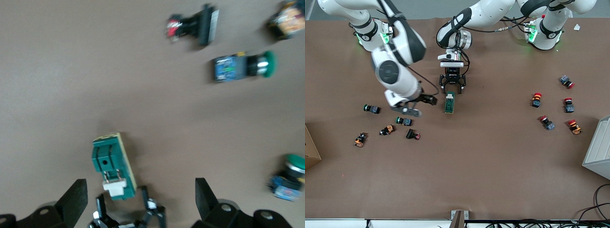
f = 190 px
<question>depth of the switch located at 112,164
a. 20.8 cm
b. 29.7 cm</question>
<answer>b. 29.7 cm</answer>
